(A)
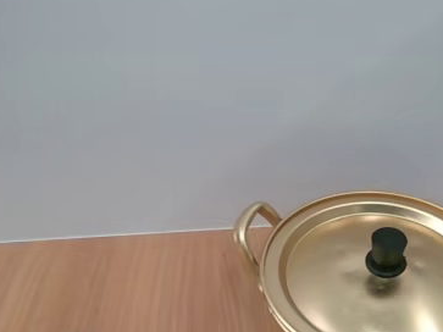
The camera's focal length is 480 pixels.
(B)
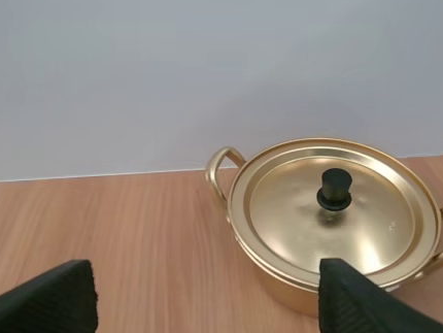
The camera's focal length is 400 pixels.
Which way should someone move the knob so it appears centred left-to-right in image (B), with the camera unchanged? Left.
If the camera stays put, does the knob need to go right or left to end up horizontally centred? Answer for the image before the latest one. Left.
